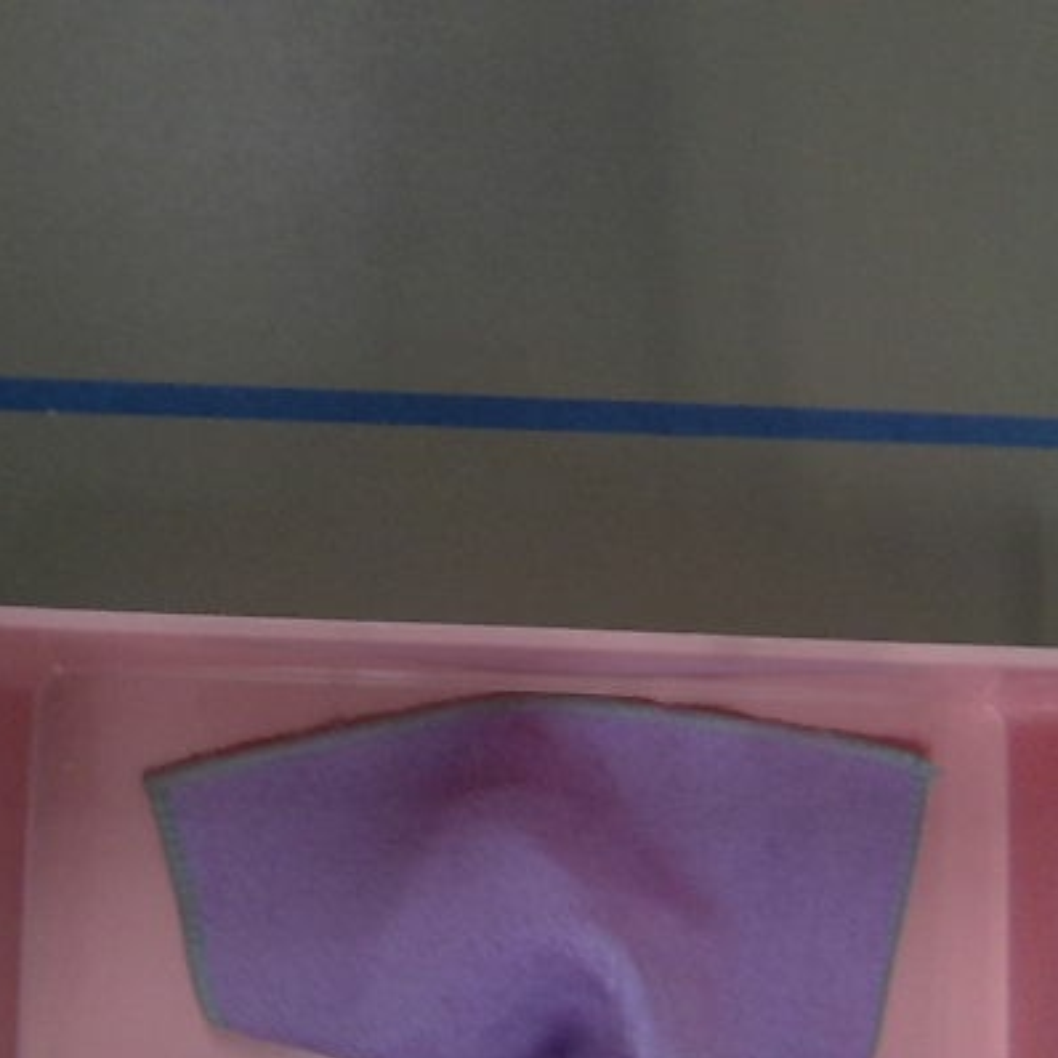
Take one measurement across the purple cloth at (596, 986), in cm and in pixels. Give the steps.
Actual span ≈ 20.6 cm
Edges: (198, 986), (886, 986)
Span in pixels = 886 − 198 = 688 px
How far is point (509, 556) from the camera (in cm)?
38.4
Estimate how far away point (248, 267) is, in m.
0.38
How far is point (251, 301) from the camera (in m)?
0.38
